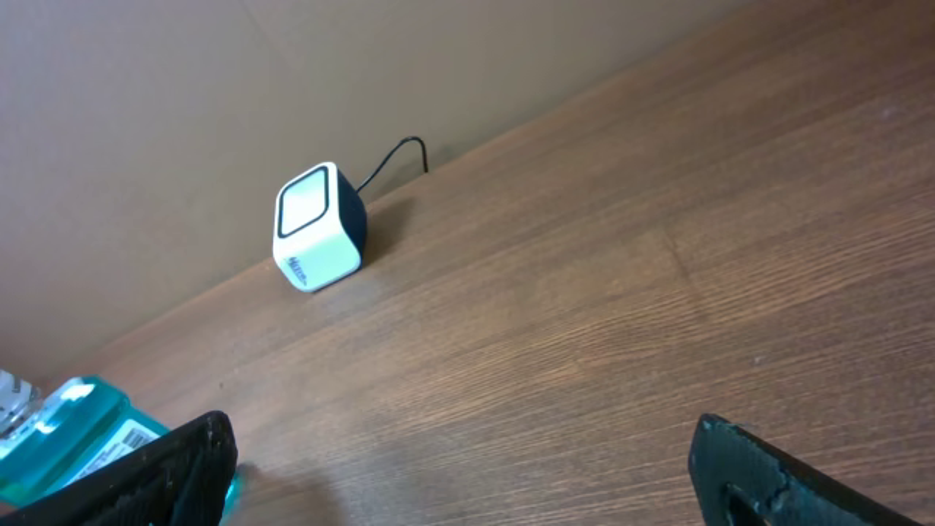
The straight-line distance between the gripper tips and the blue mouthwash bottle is 30.9 centimeters.
